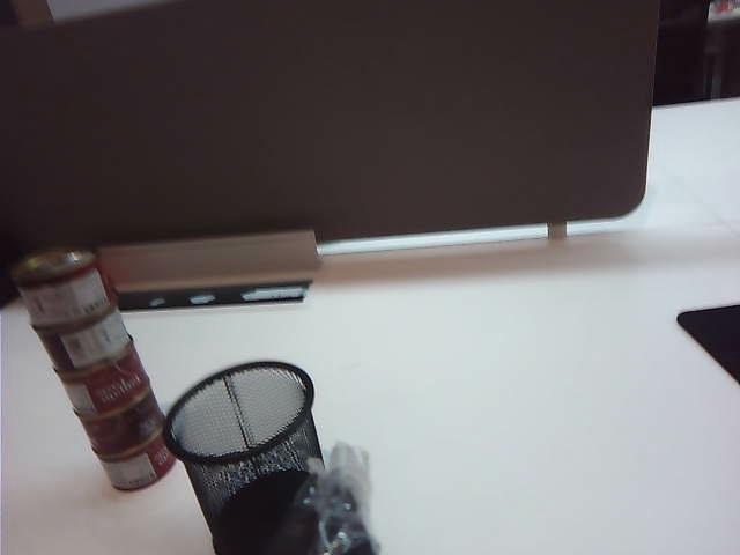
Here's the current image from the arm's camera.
The distance from the surface at [49, 392] to the surface at [546, 133] is 0.617 meters.
When the surface at [546, 133] and the surface at [498, 342] are compared by camera distance, the farther is the surface at [546, 133].
Looking through the camera, the surface at [73, 113] is about 0.689 meters away.
